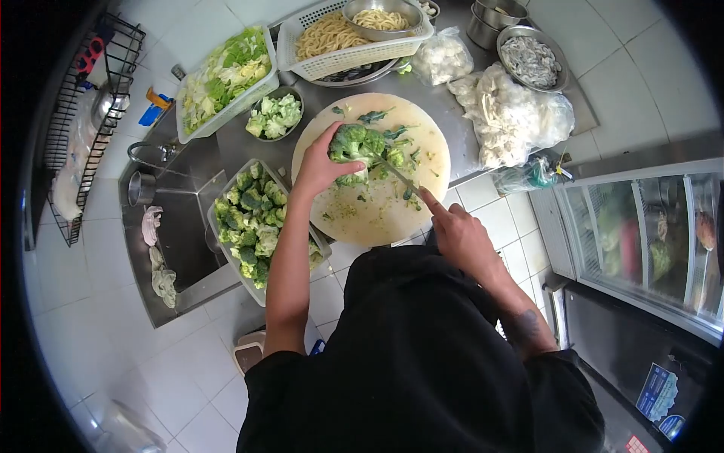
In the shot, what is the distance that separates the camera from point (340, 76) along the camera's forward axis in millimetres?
516

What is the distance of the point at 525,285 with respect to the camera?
1.411m

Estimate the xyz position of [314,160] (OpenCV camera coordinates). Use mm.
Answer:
(-108, -116, 358)

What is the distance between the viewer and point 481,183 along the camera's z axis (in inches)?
53.03

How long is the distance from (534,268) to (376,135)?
1.523m

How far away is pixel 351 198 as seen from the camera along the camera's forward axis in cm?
50.8

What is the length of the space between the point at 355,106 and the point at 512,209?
129.3 cm

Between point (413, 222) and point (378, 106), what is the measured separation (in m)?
0.284

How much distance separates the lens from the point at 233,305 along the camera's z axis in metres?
1.101

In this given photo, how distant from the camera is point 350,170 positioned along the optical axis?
1.312 ft

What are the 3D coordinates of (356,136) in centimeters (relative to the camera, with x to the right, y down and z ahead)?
(-4.2, -17.0, 39.1)

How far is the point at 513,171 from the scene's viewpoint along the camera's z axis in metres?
0.876

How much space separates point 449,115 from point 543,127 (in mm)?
287

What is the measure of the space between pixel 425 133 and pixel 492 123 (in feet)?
0.701

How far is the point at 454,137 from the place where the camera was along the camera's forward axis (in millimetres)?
589

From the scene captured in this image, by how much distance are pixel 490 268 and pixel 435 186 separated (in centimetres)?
24.2

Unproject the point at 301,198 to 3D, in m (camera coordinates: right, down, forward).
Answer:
(-0.124, -0.054, 0.354)

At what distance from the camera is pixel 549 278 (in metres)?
1.343
